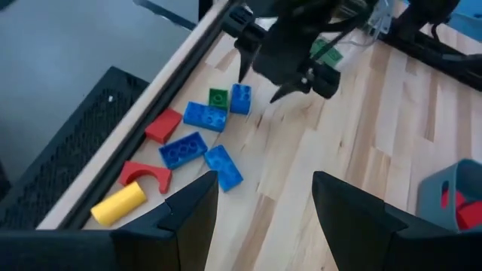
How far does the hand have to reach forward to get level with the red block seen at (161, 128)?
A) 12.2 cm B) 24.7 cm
B) 24.7 cm
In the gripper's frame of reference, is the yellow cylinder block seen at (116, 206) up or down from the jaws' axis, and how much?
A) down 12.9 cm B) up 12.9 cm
A) down 12.9 cm
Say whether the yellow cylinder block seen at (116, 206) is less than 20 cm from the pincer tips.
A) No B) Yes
A) No
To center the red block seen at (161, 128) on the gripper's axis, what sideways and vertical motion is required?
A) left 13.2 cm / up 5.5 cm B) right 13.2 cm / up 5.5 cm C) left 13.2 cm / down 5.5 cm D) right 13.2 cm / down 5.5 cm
C) left 13.2 cm / down 5.5 cm
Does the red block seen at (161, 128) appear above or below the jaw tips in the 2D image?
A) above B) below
A) above
